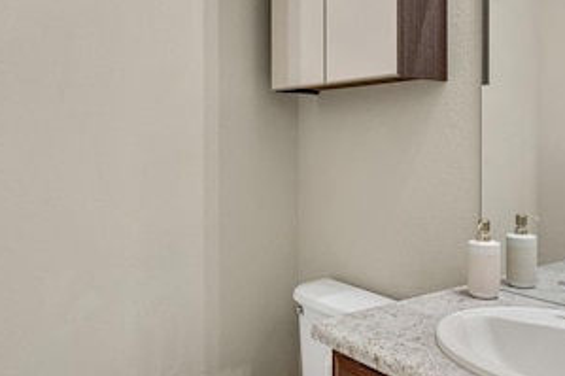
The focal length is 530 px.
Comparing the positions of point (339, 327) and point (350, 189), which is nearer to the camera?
point (339, 327)

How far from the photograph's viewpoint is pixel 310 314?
1805 millimetres

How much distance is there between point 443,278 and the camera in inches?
62.2

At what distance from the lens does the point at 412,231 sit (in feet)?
5.46

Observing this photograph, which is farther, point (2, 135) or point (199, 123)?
point (199, 123)

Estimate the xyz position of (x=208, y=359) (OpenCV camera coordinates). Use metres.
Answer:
(-0.26, 0.61, 1.90)

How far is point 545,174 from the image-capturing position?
1.32 metres

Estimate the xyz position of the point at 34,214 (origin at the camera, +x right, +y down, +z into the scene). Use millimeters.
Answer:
(-726, 74, 1537)

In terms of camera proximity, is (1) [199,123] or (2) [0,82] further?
(1) [199,123]

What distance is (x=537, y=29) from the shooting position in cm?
132

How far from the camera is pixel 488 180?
1.43m

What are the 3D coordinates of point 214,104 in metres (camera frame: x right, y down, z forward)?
(-0.24, -0.30, 1.85)

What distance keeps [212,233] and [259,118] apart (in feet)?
1.52

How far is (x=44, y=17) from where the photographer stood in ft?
4.93

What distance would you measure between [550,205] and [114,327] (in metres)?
1.32

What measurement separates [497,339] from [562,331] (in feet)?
0.41

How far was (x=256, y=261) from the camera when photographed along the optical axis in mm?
1992

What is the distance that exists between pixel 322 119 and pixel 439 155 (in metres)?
0.53

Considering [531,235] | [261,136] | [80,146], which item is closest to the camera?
[531,235]

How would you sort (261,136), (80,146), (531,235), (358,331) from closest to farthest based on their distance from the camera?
(358,331) → (531,235) → (80,146) → (261,136)

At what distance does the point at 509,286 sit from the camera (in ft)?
4.47

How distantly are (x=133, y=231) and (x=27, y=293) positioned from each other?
1.15 feet

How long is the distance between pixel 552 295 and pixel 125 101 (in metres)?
1.32
